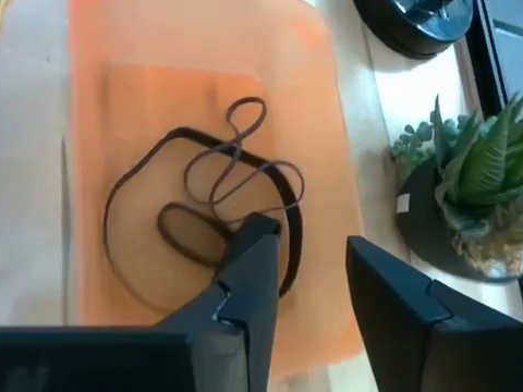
**Question:** Which direction along each gripper axis, and how far, to get the fingertips on the translucent orange bin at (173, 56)?
**Answer:** 8.3 centimeters to the left, 5.9 centimeters up, 14.5 centimeters forward

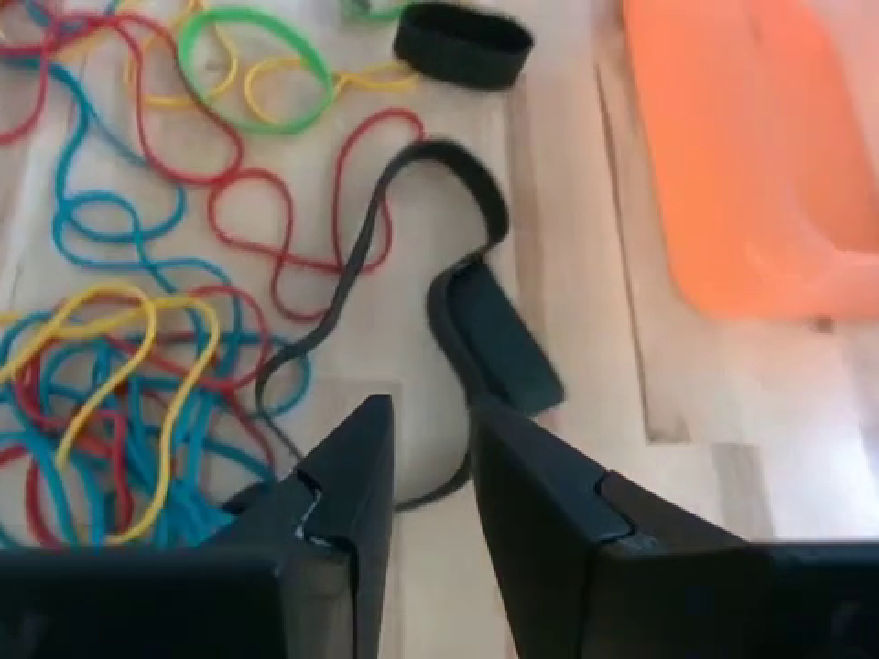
**Question:** Which direction along each gripper axis, and how far, to get the fingertips on the translucent orange bin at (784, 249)?
**Answer:** 10.5 centimeters to the right, 1.6 centimeters up, 7.5 centimeters forward

